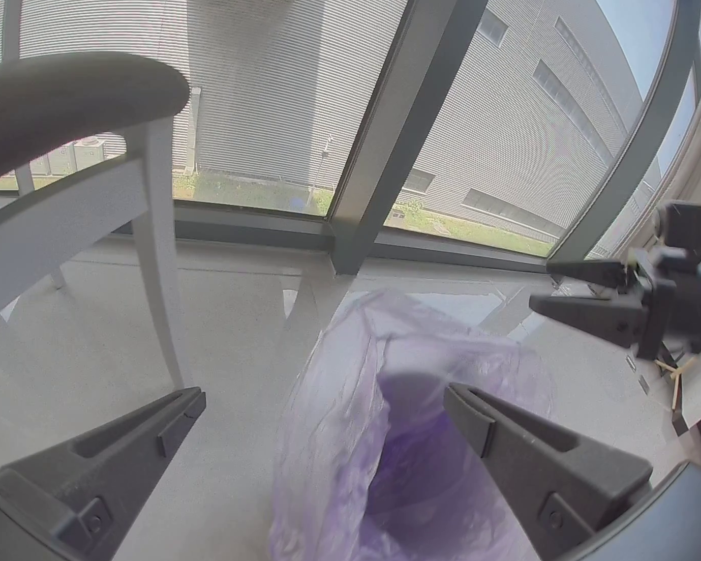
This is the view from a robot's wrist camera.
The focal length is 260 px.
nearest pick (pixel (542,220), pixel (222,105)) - Pixel (222,105)
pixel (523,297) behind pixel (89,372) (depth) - 78 cm
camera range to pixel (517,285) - 113 cm
